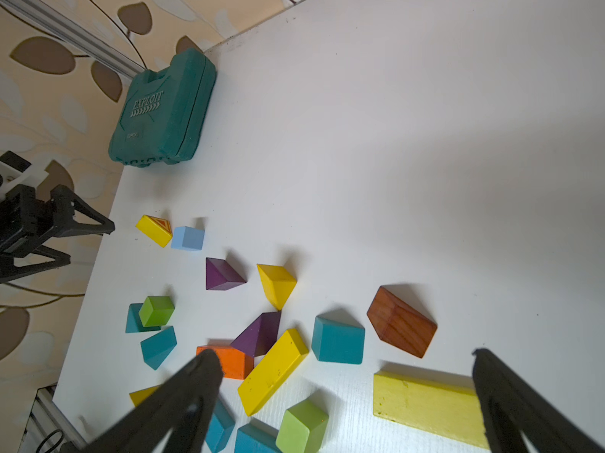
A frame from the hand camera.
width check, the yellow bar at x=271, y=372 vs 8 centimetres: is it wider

no

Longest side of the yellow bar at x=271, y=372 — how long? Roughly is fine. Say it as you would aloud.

nine centimetres

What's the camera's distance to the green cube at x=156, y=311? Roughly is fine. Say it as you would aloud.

thirty-seven centimetres

